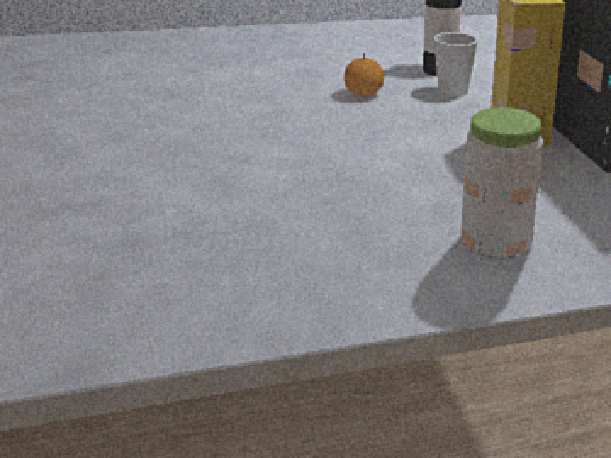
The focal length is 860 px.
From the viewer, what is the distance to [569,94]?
1148mm

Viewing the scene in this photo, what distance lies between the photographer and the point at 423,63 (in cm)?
141.2

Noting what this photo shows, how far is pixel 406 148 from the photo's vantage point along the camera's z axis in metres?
1.161

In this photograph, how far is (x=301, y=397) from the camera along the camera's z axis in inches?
80.38

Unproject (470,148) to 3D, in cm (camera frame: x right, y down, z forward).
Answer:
(16.9, -8.2, 87.3)

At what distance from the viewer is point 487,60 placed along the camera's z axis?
1.467 metres

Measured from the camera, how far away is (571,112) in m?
1.151

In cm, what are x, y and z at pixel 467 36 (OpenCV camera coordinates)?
(25.1, -30.1, 131.5)

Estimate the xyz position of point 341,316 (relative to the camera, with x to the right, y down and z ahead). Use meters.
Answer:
(0.036, 0.083, 0.842)

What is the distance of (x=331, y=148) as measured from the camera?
1166 millimetres

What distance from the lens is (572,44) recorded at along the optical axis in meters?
1.117

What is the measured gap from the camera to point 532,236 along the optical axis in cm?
91.9
